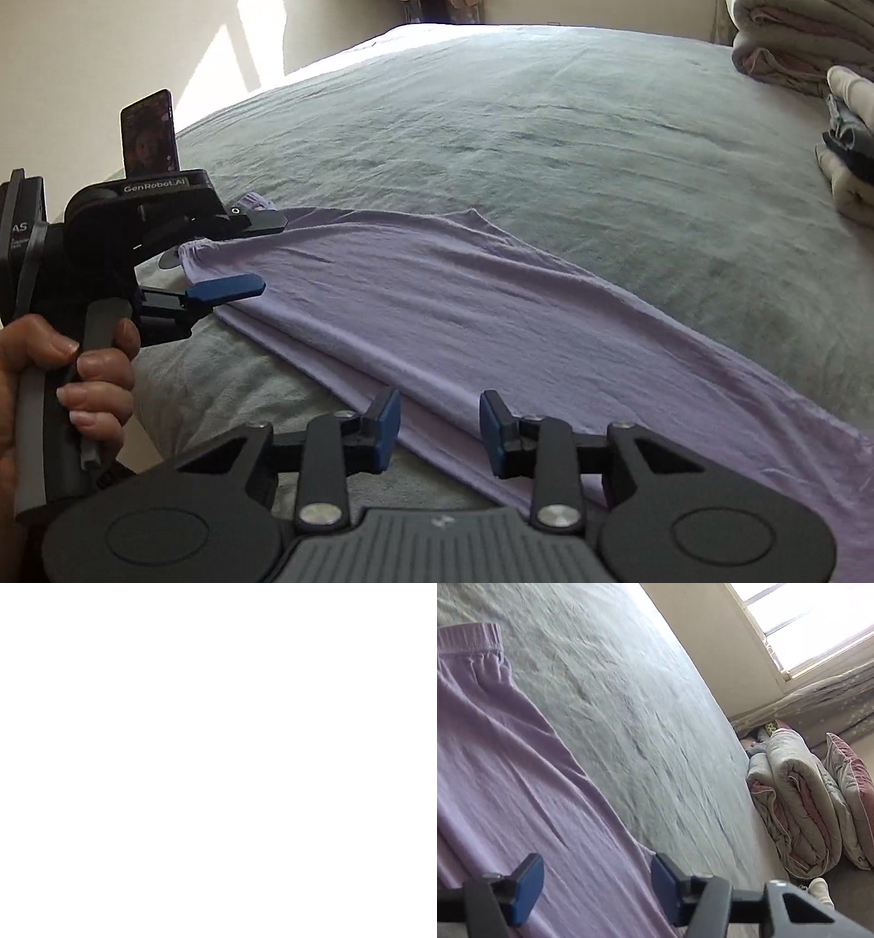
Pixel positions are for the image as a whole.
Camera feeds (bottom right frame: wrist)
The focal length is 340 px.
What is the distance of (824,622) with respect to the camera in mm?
2462

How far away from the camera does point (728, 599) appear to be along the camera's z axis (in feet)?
7.998

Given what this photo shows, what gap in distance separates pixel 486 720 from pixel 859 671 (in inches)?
107.82

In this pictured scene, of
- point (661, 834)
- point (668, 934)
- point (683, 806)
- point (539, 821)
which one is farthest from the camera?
point (683, 806)

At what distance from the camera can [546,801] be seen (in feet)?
0.740

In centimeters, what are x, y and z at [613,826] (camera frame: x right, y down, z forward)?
(-3.6, 5.7, 29.2)

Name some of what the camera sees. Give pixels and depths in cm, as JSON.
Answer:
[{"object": "lilac trousers", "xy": [456, 751], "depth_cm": 17.2}]

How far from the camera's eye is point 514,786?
0.671 feet

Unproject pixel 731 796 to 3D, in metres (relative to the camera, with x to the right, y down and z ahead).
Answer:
(0.199, 0.089, 0.869)

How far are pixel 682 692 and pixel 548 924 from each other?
32.35 inches

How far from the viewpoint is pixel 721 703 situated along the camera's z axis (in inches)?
105.18

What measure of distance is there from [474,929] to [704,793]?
593 mm

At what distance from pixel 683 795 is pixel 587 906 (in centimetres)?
33.3

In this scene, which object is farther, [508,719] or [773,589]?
[773,589]

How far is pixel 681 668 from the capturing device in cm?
117.7

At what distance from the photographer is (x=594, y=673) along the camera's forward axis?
0.434 m

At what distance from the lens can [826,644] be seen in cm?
252.0

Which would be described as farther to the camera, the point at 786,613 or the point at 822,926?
the point at 786,613
